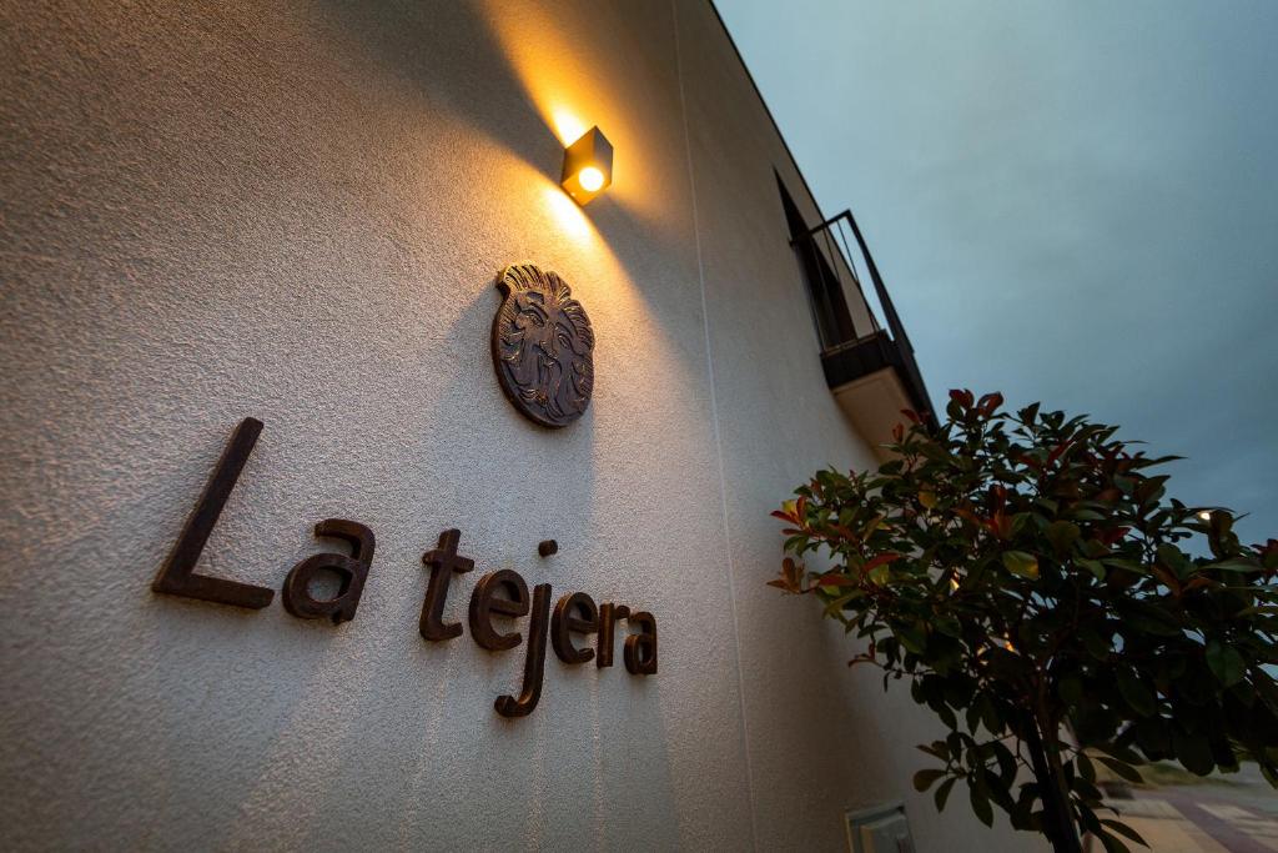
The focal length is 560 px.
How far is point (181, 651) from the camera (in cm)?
70.3
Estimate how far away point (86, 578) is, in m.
0.67
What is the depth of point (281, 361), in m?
0.86
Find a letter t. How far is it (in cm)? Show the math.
Pixel: (439, 586)
Edges: (434, 640), (449, 530)
Apparent size = √((449 - 434)² + (640 - 530)²) = 111 px
True size ≈ 18.4 cm
Depth = focal length × true size / apparent size = 560 × 18.4 / 111 = 92.8 cm
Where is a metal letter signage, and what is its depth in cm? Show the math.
Pixel: (438, 586)
Edges: (185, 528), (653, 651)
Apparent size = √((653 - 185)² + (651 - 528)²) = 484 px
True size ≈ 80.8 cm
Depth = focal length × true size / apparent size = 560 × 80.8 / 484 = 93.5 cm
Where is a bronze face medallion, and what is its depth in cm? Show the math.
Pixel: (542, 345)
Edges: (524, 264), (560, 426)
Apparent size = √((560 - 524)² + (426 - 264)²) = 166 px
True size ≈ 37.5 cm
Depth = focal length × true size / apparent size = 560 × 37.5 / 166 = 126.5 cm
